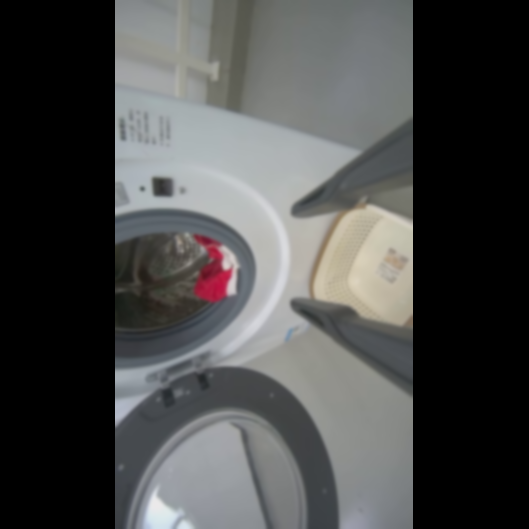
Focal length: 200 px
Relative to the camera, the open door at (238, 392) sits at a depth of 46.1 cm.
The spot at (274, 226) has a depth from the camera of 38.8 cm.
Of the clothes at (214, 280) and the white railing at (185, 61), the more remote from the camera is the white railing.
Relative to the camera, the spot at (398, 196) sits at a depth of 44.1 cm.
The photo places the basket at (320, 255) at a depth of 49.4 cm.
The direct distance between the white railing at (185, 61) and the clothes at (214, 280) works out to 93.6 cm.
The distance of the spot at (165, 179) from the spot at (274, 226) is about 20.3 cm.
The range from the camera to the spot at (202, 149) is 23.7 cm.
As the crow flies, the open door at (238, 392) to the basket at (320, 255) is 37.4 cm.
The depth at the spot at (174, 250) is 68.9 cm.
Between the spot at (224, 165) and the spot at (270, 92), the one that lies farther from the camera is the spot at (270, 92).
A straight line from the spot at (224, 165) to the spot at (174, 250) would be 50.4 cm long.
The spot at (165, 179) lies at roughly 24.8 cm from the camera.
